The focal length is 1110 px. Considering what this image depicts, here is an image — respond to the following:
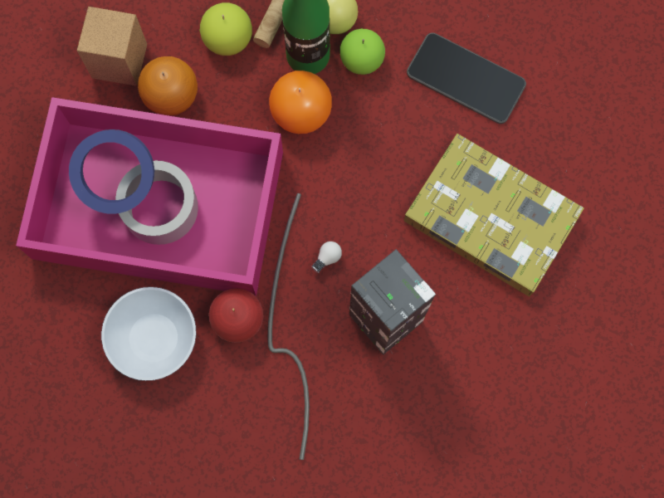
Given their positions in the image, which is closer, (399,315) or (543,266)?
(399,315)

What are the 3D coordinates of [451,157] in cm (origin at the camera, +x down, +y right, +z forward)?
(-12.1, 15.8, 145.3)

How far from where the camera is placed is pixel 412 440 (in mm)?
1399

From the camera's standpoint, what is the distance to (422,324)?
4.703 feet

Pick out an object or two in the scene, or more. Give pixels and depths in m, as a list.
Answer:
- bulb (327, 256): 1.428 m

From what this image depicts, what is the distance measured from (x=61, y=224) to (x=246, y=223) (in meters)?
0.24

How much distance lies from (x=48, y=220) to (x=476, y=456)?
2.086 ft

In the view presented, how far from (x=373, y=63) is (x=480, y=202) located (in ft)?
0.77

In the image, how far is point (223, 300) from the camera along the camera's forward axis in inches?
54.38

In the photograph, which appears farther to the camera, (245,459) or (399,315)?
(245,459)

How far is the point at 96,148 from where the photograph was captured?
1487 mm

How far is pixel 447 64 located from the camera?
151.0cm

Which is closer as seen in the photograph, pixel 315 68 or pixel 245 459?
pixel 245 459

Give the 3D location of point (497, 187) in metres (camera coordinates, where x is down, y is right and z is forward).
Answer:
(-0.081, 0.216, 1.443)

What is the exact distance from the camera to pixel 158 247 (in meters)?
1.45

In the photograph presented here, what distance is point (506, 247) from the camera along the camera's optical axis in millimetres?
1424

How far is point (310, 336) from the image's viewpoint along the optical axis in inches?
56.29

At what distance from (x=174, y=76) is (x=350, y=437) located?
1.700 feet
